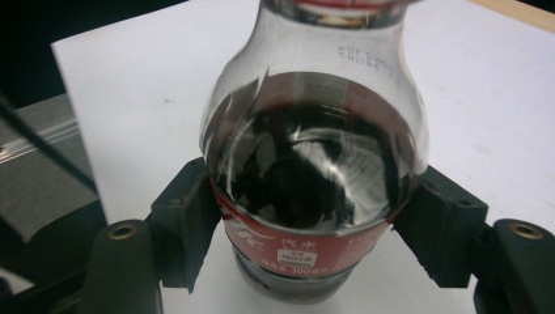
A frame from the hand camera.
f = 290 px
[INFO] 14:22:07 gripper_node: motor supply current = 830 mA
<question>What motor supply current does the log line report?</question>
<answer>The log line reports a motor supply current of 830 mA.</answer>
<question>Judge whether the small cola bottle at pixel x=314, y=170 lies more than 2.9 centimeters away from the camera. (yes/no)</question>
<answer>yes</answer>
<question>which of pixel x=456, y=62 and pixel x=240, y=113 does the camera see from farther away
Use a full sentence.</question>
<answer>Of pixel x=456, y=62 and pixel x=240, y=113, the camera is farther from pixel x=456, y=62.</answer>
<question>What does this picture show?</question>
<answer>The picture shows a bottle of dark drink with a red label between the black fingers of a gripper, over a white surface.</answer>
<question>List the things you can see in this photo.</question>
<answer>Bottle of dark drink, black gripper fingers, white surface, dark cable</answer>
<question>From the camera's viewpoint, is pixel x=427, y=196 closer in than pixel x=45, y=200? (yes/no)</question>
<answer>yes</answer>
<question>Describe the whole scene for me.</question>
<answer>A clear bottle partly filled with a dark drink stands upright on a white surface, with a red label around it. Black gripper fingers are on either side of the bottle. A grey floor and a dark cable can be seen off to the left.</answer>
